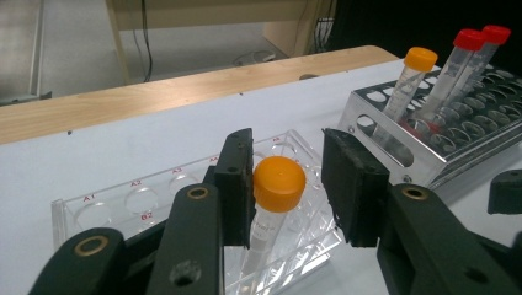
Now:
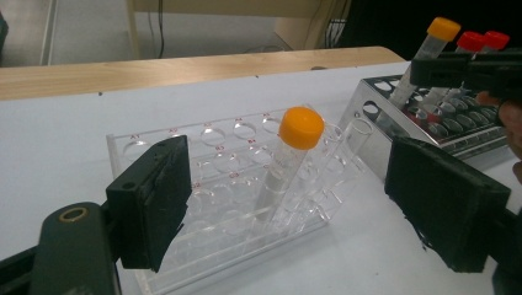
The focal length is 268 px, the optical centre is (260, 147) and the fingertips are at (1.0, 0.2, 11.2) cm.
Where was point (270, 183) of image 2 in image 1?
[252, 245]
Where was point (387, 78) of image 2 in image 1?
[380, 86]
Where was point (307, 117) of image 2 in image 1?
[284, 171]
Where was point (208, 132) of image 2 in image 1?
[178, 179]
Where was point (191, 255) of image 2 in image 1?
out of view
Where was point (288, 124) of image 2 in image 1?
[262, 185]
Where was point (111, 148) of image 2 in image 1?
[56, 218]
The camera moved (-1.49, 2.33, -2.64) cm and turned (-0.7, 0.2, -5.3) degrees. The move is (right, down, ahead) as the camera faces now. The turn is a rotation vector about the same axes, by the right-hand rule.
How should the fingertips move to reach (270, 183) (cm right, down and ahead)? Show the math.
In image 1: (252, 245)
Lens distortion: small
Corrected for the turn = (252, 245) rotated by (0.7, -0.2, 5.3) degrees = (242, 240)
Disparity in y = 240 − 183 = 57 px
Pixels from centre = 240 − 147 = 93 px
Depth = (focal length × move down − pixels from centre × move ahead) ÷ disparity = (268 × 2.33 − 93 × (-2.64)) ÷ 57 = (624.44 − (-245.52)) ÷ 57 = 869.96 ÷ 57 = 15.3 cm
Right of the camera = (x − centre x) × depth ÷ focal length = (270 − 260) × 15.3 ÷ 268 = 0.6 cm
Down from the camera = (y − centre y) × depth ÷ focal length = (183 − 147) × 15.3 ÷ 268 = 2.1 cm
From the fingertips = (right, down, depth) − fingertips = (0.6, 2.1, 15.3) − (1.0, 0.2, 11.2) = (-0.4, 1.9, 4.1) cm
Would the fingertips close on that exact spot? no
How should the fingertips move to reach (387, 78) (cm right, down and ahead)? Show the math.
In image 1: (380, 86)
Lens distortion: small
Corrected for the turn = (380, 86) rotated by (0.7, -0.2, 5.3) degrees = (384, 94)
Disparity in y = 94 − 78 = 16 px
Pixels from centre = 94 − 147 = -53 px
Depth = (focal length × move down − pixels from centre × move ahead) ÷ disparity = (268 × 2.33 − (-53) × (-2.64)) ÷ 16 = (624.44 − 139.92) ÷ 16 = 484.52 ÷ 16 = 30.3 cm
Right of the camera = (x − centre x) × depth ÷ focal length = (387 − 260) × 30.3 ÷ 268 = 14.4 cm
Down from the camera = (y − centre y) × depth ÷ focal length = (78 − 147) × 30.3 ÷ 268 = -7.8 cm
From the fingertips = (right, down, depth) − fingertips = (14.4, -7.8, 30.3) − (1.0, 0.2, 11.2) = (13.4, -8.0, 19.1) cm
Would the fingertips close on that exact spot? no
